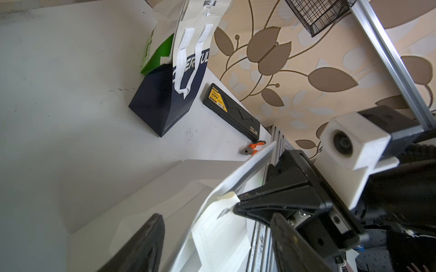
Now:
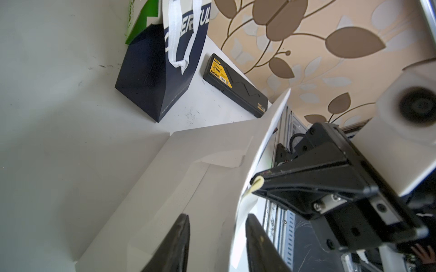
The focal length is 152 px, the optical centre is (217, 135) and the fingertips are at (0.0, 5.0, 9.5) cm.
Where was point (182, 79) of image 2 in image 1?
[184, 103]
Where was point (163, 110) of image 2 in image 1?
[166, 127]
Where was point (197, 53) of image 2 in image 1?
[197, 84]
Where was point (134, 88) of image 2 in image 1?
[144, 108]
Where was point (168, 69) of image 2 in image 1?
[173, 95]
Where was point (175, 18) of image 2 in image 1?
[181, 60]
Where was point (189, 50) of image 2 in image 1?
[190, 81]
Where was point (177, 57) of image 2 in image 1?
[181, 86]
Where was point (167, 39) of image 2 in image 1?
[174, 74]
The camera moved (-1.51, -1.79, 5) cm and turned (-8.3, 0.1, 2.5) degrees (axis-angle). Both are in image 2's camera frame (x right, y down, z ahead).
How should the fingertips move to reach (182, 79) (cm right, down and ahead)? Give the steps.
Same point in image 1: (184, 103)
Lens distortion: small
Without the rotation = (184, 103) rotated by (8.3, -0.1, -2.5) degrees = (180, 81)
Disparity in x = 180 − 182 = -2 px, too small to triangulate
Depth ≈ 28.1 cm
Right of the camera ≈ -6.4 cm
Down from the camera ≈ -9.7 cm
From the fingertips = (right, down, depth) − fingertips = (-6.4, -9.7, 28.1) − (0.0, 5.0, 9.5) = (-6.4, -14.7, 18.6) cm
Between the fingers? no
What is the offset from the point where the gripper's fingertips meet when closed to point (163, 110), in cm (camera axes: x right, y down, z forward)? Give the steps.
Same point in image 1: (166, 127)
Lens distortion: small
Without the rotation = (166, 127) rotated by (8.3, -0.1, -2.5) degrees = (164, 107)
Disparity in y = 107 − 110 = -3 px, too small to triangulate
Depth ≈ 29.5 cm
Right of the camera ≈ -10.4 cm
Down from the camera ≈ -4.5 cm
From the fingertips = (right, down, depth) − fingertips = (-10.4, -4.5, 29.5) − (0.0, 5.0, 9.5) = (-10.4, -9.5, 20.0) cm
Between the fingers? no
